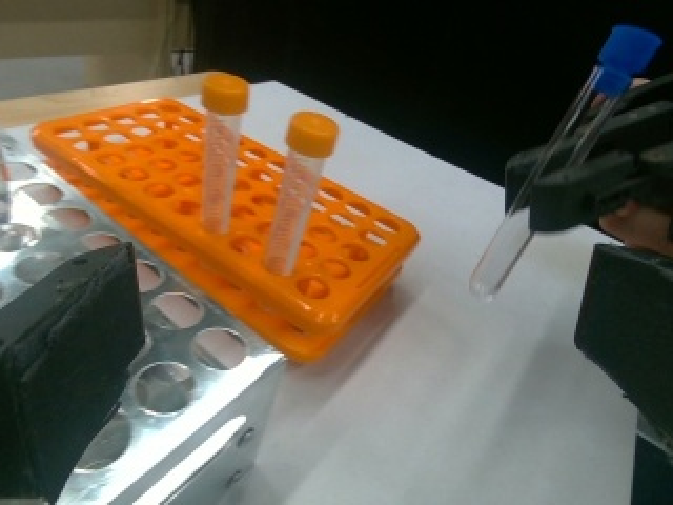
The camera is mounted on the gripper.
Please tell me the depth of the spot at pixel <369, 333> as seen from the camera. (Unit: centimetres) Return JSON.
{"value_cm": 29}
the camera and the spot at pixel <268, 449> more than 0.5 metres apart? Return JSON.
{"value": false}
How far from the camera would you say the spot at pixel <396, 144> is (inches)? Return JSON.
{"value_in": 22}
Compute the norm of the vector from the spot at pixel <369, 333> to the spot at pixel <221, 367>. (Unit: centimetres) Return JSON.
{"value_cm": 15}
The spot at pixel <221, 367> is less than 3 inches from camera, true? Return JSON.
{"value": false}
